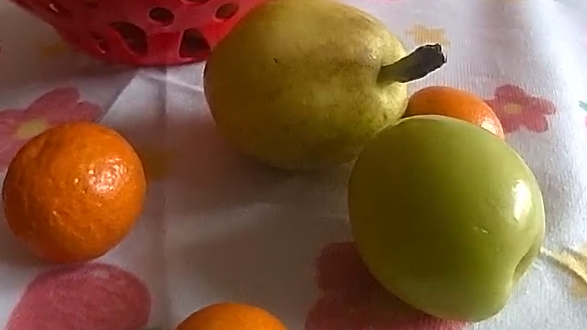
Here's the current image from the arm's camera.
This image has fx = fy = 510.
On a slide of this picture viewed from its printed side, which way from the pear is the mandarin at (x=73, y=190), right or left?
Answer: Left.
If I tell someone standing where the camera is to look left of the pear to find the green apple, is that correct advice?
Answer: No.
If the image were flipped so that up becomes down, which side of the green apple would the mandarin at (x=73, y=190) be on, left or right?
Answer: Left.
